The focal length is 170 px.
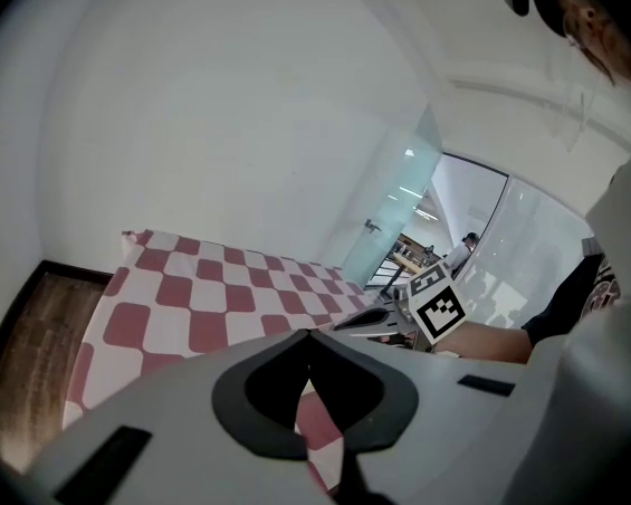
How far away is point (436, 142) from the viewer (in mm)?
1555

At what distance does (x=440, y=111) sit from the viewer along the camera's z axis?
4.414 feet

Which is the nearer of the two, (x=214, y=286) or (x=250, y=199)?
(x=214, y=286)

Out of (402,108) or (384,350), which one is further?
(402,108)

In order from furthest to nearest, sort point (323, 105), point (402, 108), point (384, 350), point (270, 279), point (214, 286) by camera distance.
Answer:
point (402, 108), point (323, 105), point (270, 279), point (214, 286), point (384, 350)

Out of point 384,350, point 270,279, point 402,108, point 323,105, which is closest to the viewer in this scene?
point 384,350

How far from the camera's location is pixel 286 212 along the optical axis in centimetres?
118.3

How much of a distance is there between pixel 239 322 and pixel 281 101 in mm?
1094

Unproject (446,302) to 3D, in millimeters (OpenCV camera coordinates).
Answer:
(157, 61, 172)

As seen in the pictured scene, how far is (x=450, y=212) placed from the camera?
9.720 ft

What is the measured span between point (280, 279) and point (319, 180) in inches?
36.58

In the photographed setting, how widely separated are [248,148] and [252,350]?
1.034 m

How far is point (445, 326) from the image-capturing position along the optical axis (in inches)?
6.82

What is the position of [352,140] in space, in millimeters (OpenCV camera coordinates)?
(287, -849, 1121)

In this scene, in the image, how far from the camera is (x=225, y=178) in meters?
0.835

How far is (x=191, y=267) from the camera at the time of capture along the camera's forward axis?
13.63 inches

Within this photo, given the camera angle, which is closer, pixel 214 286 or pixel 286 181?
pixel 214 286

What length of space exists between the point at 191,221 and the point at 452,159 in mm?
3233

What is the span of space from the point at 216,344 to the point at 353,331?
22.3 cm

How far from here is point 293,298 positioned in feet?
1.479

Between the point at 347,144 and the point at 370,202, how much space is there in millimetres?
584

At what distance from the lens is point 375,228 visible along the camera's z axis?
1615mm

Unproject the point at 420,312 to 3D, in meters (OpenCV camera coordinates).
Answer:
(0.127, 0.072, 0.181)
